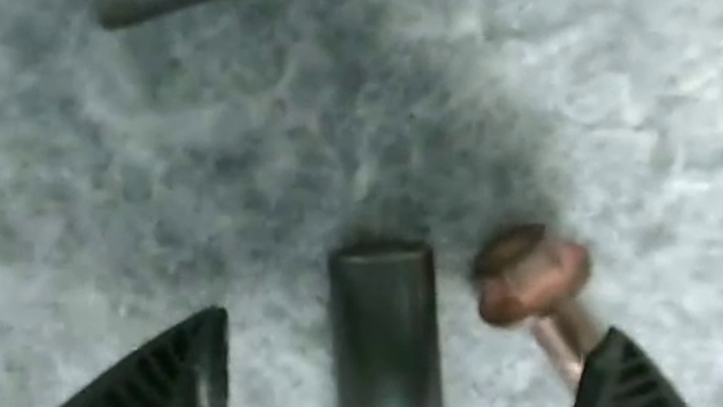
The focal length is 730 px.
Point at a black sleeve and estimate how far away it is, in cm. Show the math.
Pixel: (385, 352)
Opposite edges: (333, 355), (440, 348)
Apparent span = sqrt((440 - 333)**2 + (355 - 348)**2) = 107 px
Actual span ~ 1.7 cm
Depth = focal length * actual span / apparent span = 730 * 1.7 / 107 = 11.6 cm
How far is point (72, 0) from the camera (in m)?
0.12
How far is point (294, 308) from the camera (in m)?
0.13
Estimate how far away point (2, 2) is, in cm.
12.4
